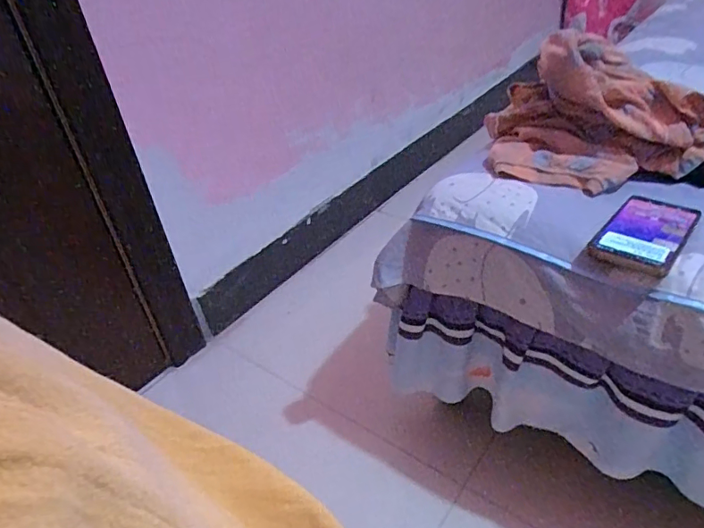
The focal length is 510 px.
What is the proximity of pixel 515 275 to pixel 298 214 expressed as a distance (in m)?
0.718

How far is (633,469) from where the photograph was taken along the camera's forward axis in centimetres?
62.3

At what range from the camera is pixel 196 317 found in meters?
1.041

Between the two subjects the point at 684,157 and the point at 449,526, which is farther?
the point at 449,526

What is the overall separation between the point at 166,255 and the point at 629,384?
77.1 centimetres

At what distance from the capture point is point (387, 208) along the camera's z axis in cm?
143.8

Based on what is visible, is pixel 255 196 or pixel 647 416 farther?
pixel 255 196

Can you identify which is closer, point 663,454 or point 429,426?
point 663,454

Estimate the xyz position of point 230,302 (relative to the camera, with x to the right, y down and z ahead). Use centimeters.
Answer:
(-26.1, 8.2, 109.7)

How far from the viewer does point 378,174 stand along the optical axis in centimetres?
139.2

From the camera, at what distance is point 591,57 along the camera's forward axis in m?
0.660

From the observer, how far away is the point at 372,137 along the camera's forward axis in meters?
1.376

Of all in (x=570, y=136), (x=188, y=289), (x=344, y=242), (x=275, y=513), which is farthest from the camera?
(x=344, y=242)

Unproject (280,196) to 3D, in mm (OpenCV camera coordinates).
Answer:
(-161, -154, 1157)

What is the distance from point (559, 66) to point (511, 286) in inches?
11.74

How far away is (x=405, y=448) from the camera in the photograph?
83.9 cm

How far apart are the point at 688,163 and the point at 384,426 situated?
1.973ft

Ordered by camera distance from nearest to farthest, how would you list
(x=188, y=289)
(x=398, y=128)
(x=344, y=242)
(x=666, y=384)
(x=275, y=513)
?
1. (x=275, y=513)
2. (x=666, y=384)
3. (x=188, y=289)
4. (x=344, y=242)
5. (x=398, y=128)

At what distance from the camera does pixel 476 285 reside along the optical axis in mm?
615

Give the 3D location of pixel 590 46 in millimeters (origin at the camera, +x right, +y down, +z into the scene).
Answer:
(318, -292, 668)

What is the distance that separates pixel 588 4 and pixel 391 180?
54.59 inches

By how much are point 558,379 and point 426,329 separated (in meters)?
0.177

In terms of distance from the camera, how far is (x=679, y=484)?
23.45 inches
